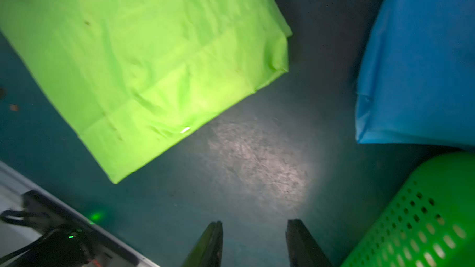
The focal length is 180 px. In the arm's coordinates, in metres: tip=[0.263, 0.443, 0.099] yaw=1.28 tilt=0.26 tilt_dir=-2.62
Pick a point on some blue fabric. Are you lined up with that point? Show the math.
Blue fabric: at (429, 81)
Spot straight below the gripper: (271, 166)
Error right in the picture ≈ 0.102 m
Error up in the picture ≈ 0.077 m
Picture right, in the arm's axes = (cos(yaw), sin(yaw)) = (cos(1.28), sin(1.28)) = (0.287, 0.958)
Picture up, in the arm's axes = (-sin(yaw), cos(yaw)) = (-0.958, 0.287)
Move = error right × picture right + error up × picture up = 0.102 × (0.287, 0.958) + 0.077 × (-0.958, 0.287) = (-0.044, 0.120) m
Target = tip + move = (0.263, 0.443) + (-0.044, 0.120) = (0.219, 0.563) m
Length of the move = √((-0.044)² + 0.120²) = 0.128 m
Lined up (within 0.02 m)? 0.128 ≥ 0.02, so no
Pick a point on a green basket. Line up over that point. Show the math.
Green basket: at (428, 253)
Spot straight below the gripper: (271, 166)
Error right in the picture ≈ 0.100 m
Error up in the picture ≈ -0.016 m
Picture right, in the arm's axes = (cos(yaw), sin(yaw)) = (cos(1.28), sin(1.28)) = (0.287, 0.958)
Picture up, in the arm's axes = (-sin(yaw), cos(yaw)) = (-0.958, 0.287)
Move = error right × picture right + error up × picture up = 0.100 × (0.287, 0.958) + (-0.016) × (-0.958, 0.287) = (0.044, 0.091) m
Target = tip + move = (0.263, 0.443) + (0.044, 0.091) = (0.307, 0.534) m
Length of the move = √(0.044² + 0.091²) = 0.101 m
Already lined up (within 0.02 m)? 0.101 ≥ 0.02, so no
